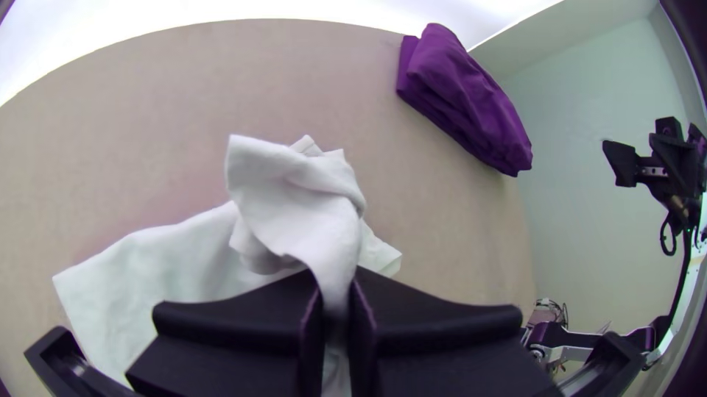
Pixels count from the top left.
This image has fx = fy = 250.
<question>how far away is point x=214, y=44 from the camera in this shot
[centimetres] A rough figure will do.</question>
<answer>22 centimetres.</answer>
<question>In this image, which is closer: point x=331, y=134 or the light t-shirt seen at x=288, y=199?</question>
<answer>The light t-shirt seen at x=288, y=199.</answer>
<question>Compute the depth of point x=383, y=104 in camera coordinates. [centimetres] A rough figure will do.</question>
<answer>33 centimetres.</answer>
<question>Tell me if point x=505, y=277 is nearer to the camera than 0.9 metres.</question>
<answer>Yes.</answer>
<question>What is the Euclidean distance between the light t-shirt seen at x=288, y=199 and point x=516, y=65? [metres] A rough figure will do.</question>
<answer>1.68 metres.</answer>
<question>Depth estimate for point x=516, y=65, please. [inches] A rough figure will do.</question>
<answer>42 inches.</answer>
